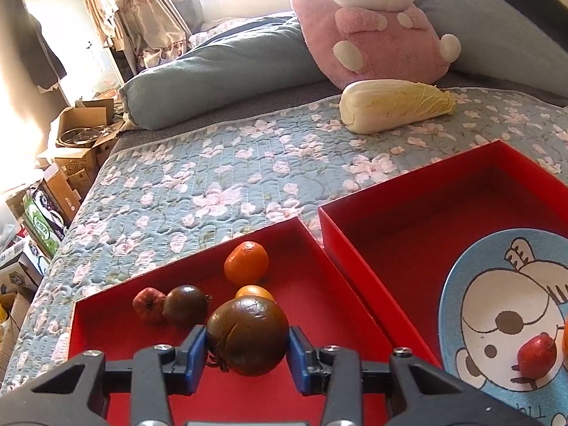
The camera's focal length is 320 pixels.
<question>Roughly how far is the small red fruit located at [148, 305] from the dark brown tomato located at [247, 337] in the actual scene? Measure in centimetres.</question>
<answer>Looks like 15.6 cm.</answer>
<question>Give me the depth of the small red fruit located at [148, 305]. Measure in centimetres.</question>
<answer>26.5 cm from the camera.</answer>
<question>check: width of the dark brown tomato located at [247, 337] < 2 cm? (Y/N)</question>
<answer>N</answer>
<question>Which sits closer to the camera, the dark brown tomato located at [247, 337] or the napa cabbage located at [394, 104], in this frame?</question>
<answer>The dark brown tomato, it seems.</answer>
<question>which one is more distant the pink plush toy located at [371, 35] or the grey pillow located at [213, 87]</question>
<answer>The grey pillow, it's more distant.</answer>
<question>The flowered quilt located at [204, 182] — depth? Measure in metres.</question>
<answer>Approximately 0.449 m.</answer>
